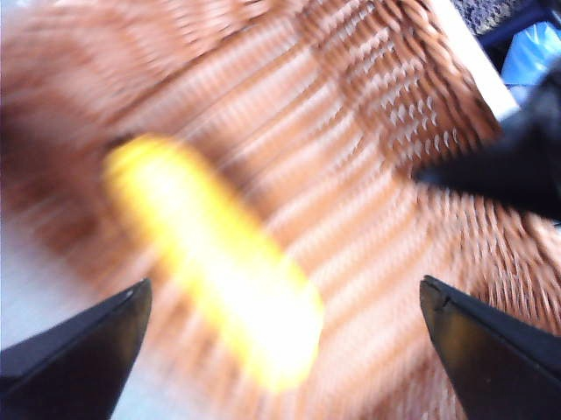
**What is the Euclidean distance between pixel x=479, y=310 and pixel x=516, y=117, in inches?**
6.3 in

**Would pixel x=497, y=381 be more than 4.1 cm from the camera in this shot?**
yes

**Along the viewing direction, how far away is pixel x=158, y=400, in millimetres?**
92 mm

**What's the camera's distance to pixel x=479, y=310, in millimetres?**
90 mm

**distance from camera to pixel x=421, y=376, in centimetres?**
9.1 cm

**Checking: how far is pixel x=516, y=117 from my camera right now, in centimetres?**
21.0 cm

